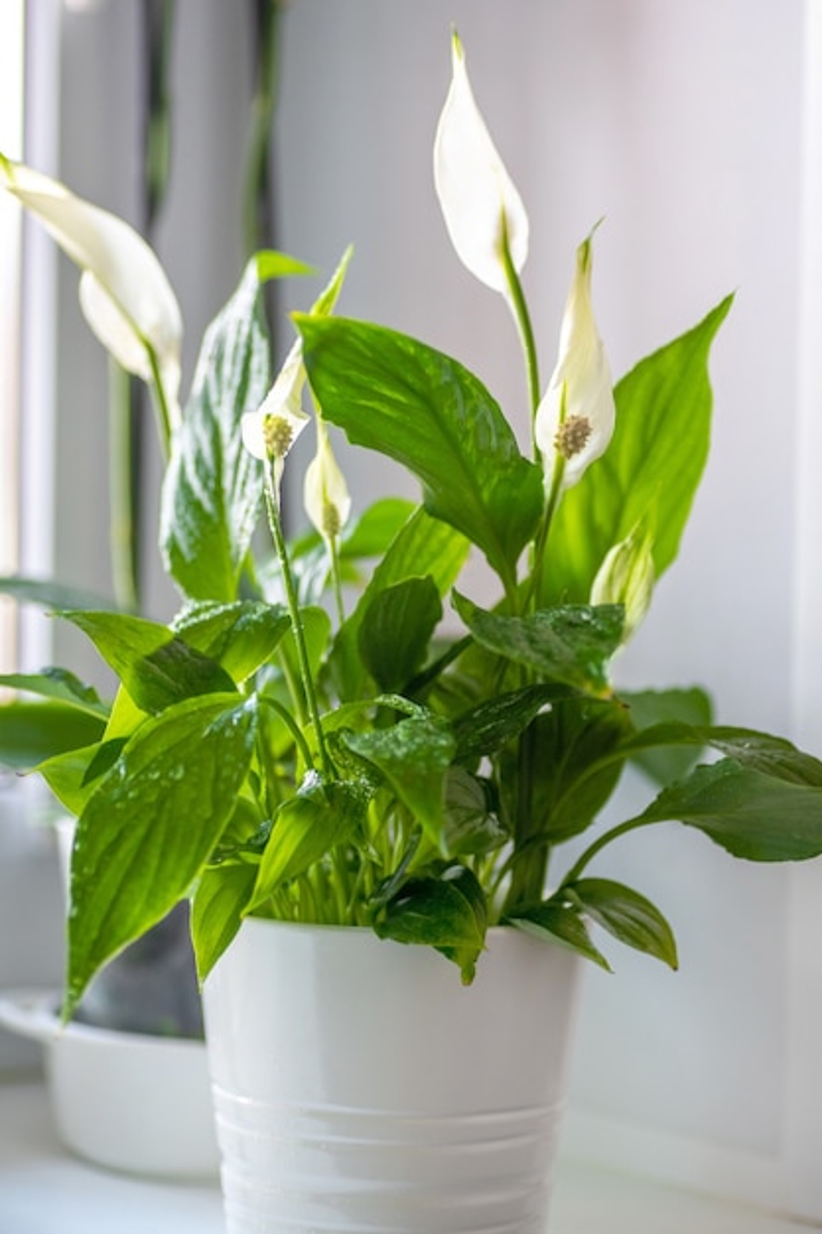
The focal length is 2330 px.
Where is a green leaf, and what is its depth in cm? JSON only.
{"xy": [219, 452], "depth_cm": 85.0}
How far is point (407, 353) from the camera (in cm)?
75.7
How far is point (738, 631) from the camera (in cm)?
94.8
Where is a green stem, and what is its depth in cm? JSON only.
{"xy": [294, 610], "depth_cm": 75.7}
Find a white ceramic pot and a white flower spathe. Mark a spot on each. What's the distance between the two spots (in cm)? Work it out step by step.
White ceramic pot: pixel (387, 1081), depth ≈ 77.5 cm
White flower spathe: pixel (476, 186), depth ≈ 79.0 cm
Difference in the image plane ≈ 30.2 cm
Depth difference = 79.0 − 77.5 = 1.5 cm
Distance = √(difference in the image plane² + depth difference²) = √(30.2² + 1.5²) = 30.2 cm
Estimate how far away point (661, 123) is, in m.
0.988
